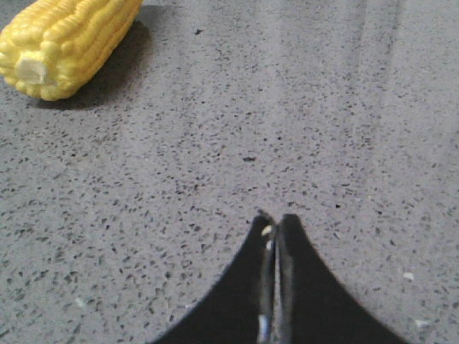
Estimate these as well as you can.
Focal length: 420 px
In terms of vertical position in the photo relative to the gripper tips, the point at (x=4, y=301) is further down.
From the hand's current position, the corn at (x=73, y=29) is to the left.
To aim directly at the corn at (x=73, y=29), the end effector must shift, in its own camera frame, up.
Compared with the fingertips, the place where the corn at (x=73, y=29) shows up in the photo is higher.
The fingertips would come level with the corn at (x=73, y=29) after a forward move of 5 in.
